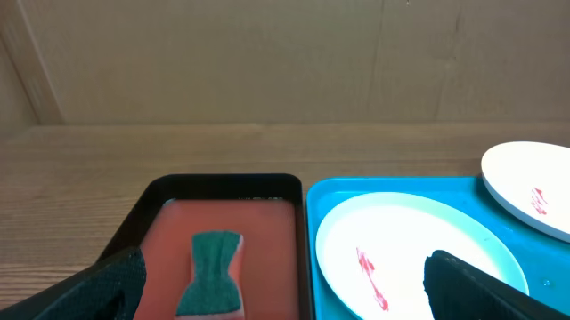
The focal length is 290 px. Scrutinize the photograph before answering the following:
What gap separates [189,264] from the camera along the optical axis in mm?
289

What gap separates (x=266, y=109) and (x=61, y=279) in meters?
0.438

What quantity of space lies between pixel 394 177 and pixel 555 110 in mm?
476

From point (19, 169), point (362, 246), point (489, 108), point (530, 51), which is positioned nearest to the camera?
point (362, 246)

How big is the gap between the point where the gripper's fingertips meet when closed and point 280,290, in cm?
18.6

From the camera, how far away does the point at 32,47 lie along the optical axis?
55.8 cm

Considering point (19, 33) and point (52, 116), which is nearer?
point (19, 33)

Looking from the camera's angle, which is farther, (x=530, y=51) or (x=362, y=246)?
(x=530, y=51)

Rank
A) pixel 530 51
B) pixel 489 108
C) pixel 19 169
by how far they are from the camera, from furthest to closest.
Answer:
pixel 489 108 > pixel 530 51 > pixel 19 169

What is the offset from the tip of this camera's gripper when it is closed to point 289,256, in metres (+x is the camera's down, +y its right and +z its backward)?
(0.064, 0.003, -0.201)

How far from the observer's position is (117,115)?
625mm

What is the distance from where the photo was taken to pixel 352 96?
594 mm

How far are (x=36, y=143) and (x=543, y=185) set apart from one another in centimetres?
84.0

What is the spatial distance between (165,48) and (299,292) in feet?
1.676

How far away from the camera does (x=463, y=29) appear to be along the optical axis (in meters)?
0.527

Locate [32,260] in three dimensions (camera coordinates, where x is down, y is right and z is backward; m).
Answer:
(0.106, -0.268, -0.302)

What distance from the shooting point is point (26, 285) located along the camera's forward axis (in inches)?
10.87

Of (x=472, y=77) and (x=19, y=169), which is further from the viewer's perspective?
(x=472, y=77)

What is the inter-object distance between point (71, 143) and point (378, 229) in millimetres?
569

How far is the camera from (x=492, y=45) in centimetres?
54.0

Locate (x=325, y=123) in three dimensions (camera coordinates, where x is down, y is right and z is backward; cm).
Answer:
(-8.0, 8.2, -61.3)

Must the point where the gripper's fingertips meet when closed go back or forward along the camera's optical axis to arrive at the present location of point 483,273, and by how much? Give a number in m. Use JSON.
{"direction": "back", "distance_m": 0.020}

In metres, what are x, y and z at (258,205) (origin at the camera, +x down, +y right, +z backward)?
(0.057, -0.036, -0.369)

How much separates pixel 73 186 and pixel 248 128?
1.022ft

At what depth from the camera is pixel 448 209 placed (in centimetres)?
33.1

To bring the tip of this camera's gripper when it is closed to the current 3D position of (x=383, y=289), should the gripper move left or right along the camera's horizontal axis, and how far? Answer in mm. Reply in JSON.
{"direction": "right", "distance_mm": 90}

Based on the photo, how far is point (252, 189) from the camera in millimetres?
373
